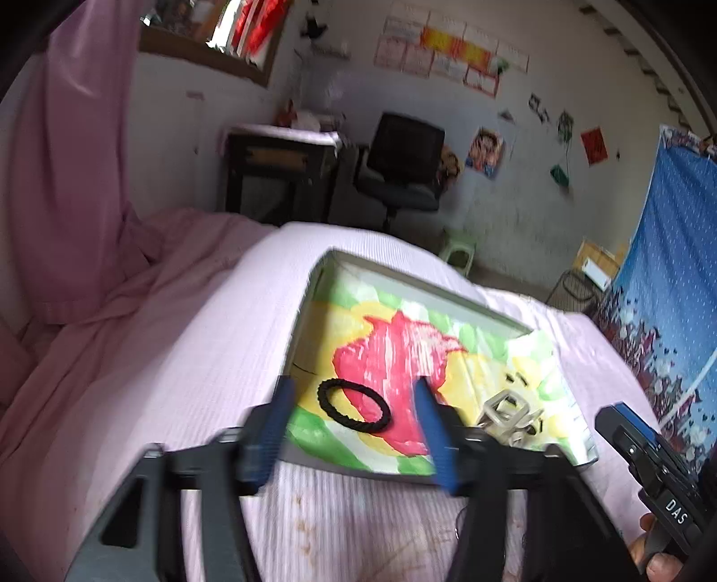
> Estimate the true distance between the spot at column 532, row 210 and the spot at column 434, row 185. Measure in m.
Estimated: 1.026 m.
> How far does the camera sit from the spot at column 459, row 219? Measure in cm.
The camera is 206.3 cm from the spot at column 459, row 219.
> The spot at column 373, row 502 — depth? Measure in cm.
The spot at column 373, row 502 sits about 14.5 cm away.
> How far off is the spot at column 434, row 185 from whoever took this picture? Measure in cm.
The spot at column 434, row 185 sits about 172.5 cm away.
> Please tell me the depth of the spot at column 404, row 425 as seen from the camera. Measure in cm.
The spot at column 404, row 425 sits about 19.5 cm away.
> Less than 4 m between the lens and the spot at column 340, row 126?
yes
